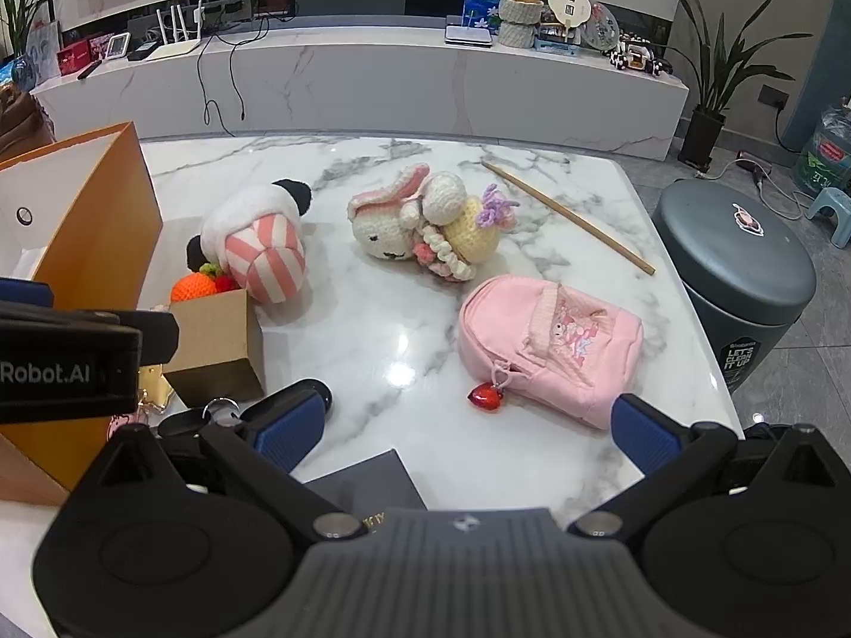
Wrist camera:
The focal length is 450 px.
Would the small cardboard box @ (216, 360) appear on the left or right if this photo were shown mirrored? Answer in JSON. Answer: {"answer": "right"}
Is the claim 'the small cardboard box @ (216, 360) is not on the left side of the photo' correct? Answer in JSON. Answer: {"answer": "no"}
